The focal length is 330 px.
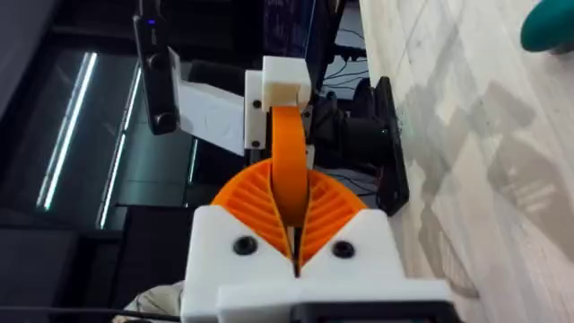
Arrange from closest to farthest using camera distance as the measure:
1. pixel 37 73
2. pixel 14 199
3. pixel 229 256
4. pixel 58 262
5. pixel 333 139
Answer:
pixel 229 256, pixel 333 139, pixel 58 262, pixel 14 199, pixel 37 73

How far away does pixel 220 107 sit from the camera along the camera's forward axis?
12.62 inches

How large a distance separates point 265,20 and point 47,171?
2558 millimetres

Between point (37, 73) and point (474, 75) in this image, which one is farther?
point (37, 73)

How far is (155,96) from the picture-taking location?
1.128 feet

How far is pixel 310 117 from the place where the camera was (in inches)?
11.93

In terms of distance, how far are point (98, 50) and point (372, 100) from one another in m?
3.195

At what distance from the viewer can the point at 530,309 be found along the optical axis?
0.683 ft

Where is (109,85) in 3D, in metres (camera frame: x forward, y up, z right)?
(3.066, 0.663, -1.695)

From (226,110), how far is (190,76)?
7.1 cm

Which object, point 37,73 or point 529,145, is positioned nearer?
point 529,145

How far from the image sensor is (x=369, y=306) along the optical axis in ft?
0.336

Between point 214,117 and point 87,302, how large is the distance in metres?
2.174

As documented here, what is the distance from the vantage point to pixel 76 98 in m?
2.912

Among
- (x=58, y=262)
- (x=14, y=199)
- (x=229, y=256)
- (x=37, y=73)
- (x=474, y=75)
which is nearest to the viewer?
(x=229, y=256)

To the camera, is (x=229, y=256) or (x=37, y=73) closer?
(x=229, y=256)

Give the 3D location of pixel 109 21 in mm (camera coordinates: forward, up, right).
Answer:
(2877, 1190, -1591)

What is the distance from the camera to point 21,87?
2.547 metres

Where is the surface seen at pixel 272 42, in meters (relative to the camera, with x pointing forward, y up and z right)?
(1.270, 0.441, -0.074)

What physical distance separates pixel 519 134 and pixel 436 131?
113mm

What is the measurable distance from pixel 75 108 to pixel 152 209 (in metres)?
1.789

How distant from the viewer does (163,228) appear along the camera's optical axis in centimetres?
172.5

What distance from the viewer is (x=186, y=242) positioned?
5.612 ft
